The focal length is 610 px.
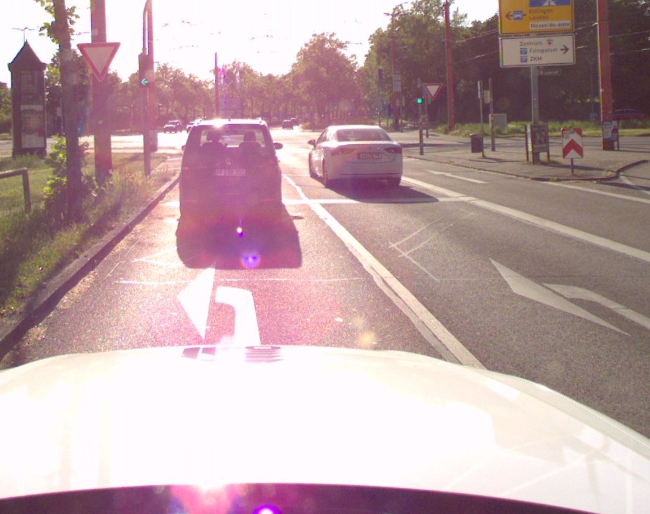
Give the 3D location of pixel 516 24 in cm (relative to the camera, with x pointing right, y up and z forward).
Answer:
(599, 721, 1937)

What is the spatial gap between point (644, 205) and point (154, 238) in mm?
8381

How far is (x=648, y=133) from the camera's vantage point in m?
37.4

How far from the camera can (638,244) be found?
26.4 ft

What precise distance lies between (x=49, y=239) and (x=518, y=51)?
55.4 feet

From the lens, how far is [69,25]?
8.59m

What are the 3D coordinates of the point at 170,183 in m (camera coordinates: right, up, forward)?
(-3.68, 1.61, 13.93)

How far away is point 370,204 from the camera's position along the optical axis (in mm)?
11454

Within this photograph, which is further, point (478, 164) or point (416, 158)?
point (416, 158)

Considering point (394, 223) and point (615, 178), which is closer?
point (394, 223)

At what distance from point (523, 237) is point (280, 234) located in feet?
10.2

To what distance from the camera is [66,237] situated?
7.09m

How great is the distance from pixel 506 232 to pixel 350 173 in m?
5.35

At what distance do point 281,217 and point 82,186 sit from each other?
3239mm

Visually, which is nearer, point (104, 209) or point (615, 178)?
point (104, 209)

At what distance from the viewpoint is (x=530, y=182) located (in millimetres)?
15348

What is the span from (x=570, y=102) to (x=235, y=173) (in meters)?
65.2

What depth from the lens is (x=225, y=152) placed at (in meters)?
9.25

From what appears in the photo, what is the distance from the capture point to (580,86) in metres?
63.4

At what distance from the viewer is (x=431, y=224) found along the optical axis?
30.9 feet

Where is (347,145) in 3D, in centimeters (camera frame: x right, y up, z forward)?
(45, 242, 1357)

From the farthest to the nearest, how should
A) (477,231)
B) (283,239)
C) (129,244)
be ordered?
(477,231), (283,239), (129,244)

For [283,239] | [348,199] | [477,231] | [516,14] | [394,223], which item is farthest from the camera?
[516,14]
